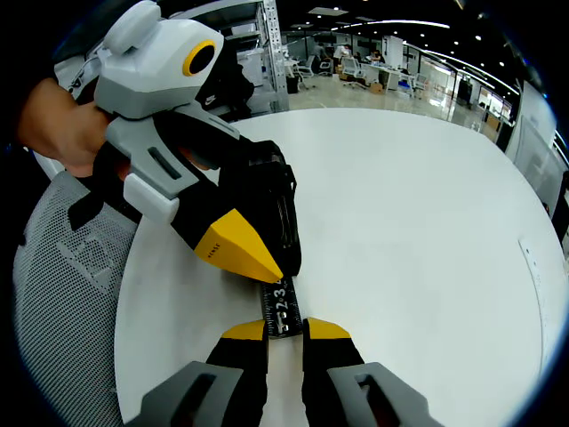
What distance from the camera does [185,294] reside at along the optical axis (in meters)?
0.144

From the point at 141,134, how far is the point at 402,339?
8.82 inches

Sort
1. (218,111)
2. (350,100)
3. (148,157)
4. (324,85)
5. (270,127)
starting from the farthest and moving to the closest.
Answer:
(324,85) > (350,100) > (218,111) > (270,127) > (148,157)

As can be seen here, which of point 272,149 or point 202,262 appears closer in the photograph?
point 272,149

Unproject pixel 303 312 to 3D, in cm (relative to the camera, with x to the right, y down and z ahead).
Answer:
(1.2, 6.4, 12.8)

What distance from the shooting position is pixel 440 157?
23.6 cm

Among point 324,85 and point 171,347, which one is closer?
point 171,347

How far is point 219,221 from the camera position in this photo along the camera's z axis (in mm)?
92

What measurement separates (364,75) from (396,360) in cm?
476.1

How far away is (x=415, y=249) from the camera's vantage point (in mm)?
143

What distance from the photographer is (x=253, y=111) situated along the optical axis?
2.821 ft

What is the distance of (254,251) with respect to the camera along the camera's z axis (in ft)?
0.335

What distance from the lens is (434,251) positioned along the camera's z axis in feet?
0.454

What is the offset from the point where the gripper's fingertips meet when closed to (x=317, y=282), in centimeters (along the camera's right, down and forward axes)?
(2.0, -1.8, 1.5)

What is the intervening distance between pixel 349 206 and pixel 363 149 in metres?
0.127

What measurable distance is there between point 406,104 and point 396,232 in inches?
156.57

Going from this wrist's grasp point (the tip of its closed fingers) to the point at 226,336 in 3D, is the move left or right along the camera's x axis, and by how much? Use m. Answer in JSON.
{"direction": "left", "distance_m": 0.032}

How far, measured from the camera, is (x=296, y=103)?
253.4 centimetres

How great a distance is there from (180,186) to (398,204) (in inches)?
7.74

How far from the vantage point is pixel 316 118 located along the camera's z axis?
35.5cm

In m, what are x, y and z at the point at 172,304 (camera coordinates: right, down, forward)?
(-0.104, 0.072, 0.138)

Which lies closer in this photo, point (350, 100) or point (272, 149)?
point (272, 149)

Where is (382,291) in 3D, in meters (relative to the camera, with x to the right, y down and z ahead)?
(0.075, 0.051, 0.128)

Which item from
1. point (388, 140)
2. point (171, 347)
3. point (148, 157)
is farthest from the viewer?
point (388, 140)

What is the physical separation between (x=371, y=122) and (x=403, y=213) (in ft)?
0.906

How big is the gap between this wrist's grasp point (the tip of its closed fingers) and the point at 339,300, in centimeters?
3.6

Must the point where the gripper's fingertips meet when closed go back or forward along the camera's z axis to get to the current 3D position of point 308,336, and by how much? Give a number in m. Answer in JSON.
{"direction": "back", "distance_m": 0.041}
